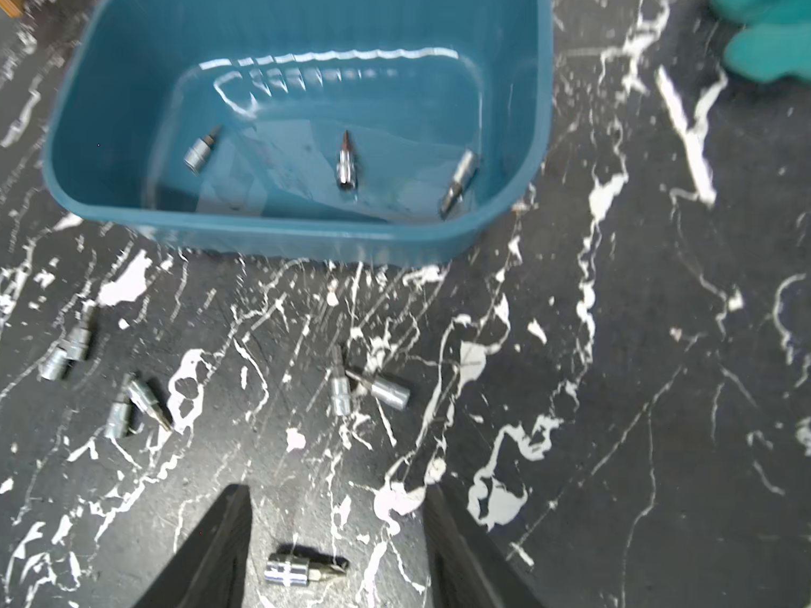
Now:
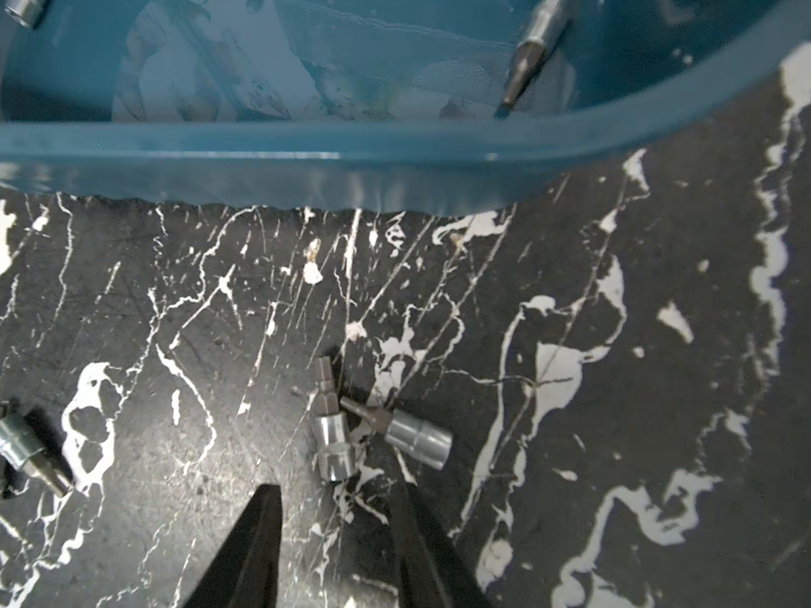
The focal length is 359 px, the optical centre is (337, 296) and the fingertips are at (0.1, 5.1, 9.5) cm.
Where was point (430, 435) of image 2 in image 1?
[396, 390]
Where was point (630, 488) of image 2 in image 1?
[513, 426]
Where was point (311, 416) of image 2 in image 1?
[328, 381]
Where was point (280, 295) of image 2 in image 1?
[312, 311]
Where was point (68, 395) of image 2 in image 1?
[174, 369]
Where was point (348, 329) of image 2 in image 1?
[352, 332]
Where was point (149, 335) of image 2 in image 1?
[230, 333]
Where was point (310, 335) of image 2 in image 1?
[329, 335]
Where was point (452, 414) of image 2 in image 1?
[412, 383]
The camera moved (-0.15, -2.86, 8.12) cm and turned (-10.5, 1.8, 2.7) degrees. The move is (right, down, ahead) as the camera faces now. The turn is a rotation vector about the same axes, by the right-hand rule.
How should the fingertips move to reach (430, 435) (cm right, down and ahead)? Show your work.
In image 1: (396, 390)
Lens distortion: small
Without the rotation = (396, 390) rotated by (10.5, -1.8, -2.7) degrees = (386, 319)
Shift in y = 319 − 435 = -116 px
Pixels from centre = 319 − 296 = 23 px
Depth = (focal length × move down − pixels from centre × move ahead) / shift = (359 × (-2.86) − 23 × 8.12) / (-116) = (-1026.74 − 186.76) / (-116) = -1213.5 / (-116) = 10.5 cm
Right of the camera ≈ 2.7 cm
Down from the camera ≈ 3.8 cm
From the fingertips = (right, down, depth) − fingertips = (2.7, 3.8, 10.5) − (0.1, 5.1, 9.5) = (2.6, -1.3, 1.0) cm
Between the fingers? maybe
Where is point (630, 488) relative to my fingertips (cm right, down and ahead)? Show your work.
In image 1: (513, 426)
Lens distortion: small
Without the rotation = (513, 426) rotated by (10.5, -1.8, -2.7) degrees = (496, 347)
Shift in y = 347 − 488 = -141 px
Pixels from centre = 347 − 296 = 51 px
Depth = (focal length × move down − pixels from centre × move ahead) / shift = (359 × (-2.86) − 51 × 8.12) / (-141) = (-1026.74 − 414.12) / (-141) = -1440.86 / (-141) = 10.2 cm
Right of the camera ≈ 8.4 cm
Down from the camera ≈ 5.1 cm
From the fingertips = (right, down, depth) − fingertips = (8.4, 5.1, 10.2) − (0.1, 5.1, 9.5) = (8.3, 0.0, 0.7) cm
Between the fingers? no
